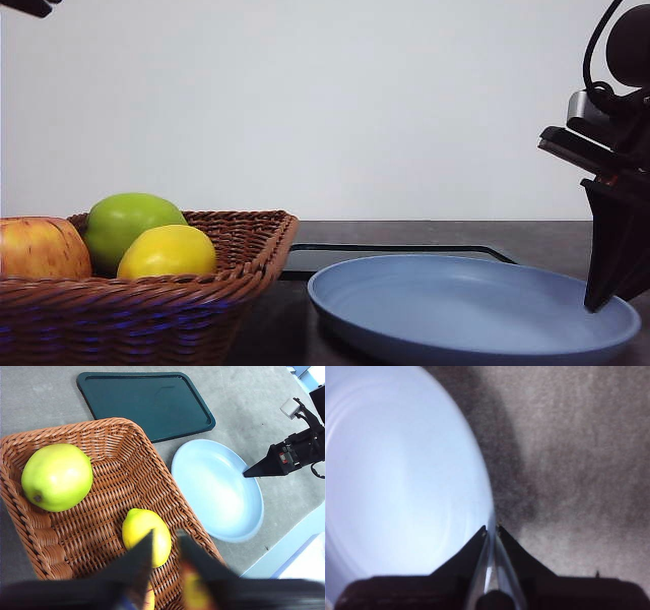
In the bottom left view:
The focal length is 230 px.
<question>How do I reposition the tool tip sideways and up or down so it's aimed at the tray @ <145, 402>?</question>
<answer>The move is 1.7 inches to the left and 2.8 inches up.</answer>
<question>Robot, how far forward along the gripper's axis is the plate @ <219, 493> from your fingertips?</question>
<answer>About 12.1 inches, forward only.</answer>
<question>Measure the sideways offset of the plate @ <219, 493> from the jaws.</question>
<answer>Roughly 4.0 inches to the right.</answer>
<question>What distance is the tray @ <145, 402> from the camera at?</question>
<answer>Depth: 18.3 inches.</answer>
